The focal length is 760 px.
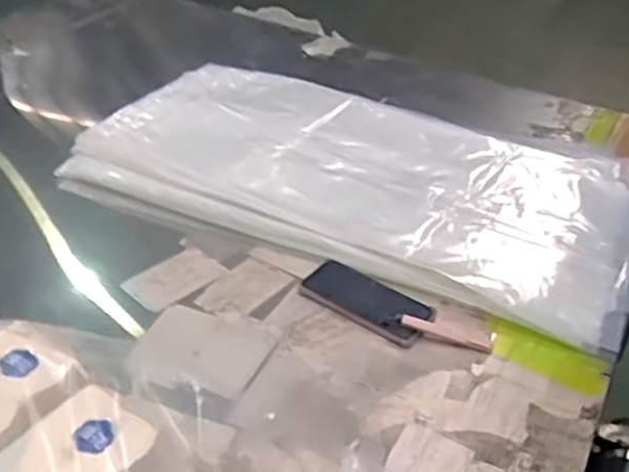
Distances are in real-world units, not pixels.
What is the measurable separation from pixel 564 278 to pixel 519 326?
0.491 feet

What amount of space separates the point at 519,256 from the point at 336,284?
0.263 meters

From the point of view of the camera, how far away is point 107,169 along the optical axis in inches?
44.76

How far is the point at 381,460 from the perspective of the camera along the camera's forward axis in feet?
2.560

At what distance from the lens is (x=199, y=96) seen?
131.4 centimetres

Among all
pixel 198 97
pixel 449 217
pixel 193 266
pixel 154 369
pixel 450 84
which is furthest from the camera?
pixel 450 84

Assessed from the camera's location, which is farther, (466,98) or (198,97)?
(466,98)

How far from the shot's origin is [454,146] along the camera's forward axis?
1290 mm

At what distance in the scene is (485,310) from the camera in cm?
95.1

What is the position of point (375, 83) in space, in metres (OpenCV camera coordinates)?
(0.129, -0.320, 1.605)

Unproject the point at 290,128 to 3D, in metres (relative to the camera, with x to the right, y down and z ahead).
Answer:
(-0.040, -0.178, 1.258)

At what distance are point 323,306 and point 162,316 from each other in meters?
0.201

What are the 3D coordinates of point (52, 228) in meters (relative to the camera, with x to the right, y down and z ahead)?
(-0.364, -0.011, 1.047)

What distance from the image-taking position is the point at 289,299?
95.8cm

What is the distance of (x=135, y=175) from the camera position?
1.127 m

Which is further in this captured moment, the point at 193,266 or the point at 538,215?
the point at 538,215

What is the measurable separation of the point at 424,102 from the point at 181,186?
620 millimetres

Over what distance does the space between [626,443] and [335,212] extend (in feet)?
1.575

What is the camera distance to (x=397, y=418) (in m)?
0.825

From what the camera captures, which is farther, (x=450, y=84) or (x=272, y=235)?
(x=450, y=84)

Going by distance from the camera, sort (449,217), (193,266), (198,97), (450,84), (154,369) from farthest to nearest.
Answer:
(450,84)
(198,97)
(449,217)
(193,266)
(154,369)

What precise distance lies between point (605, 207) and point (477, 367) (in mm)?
449

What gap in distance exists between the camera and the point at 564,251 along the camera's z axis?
3.582 ft
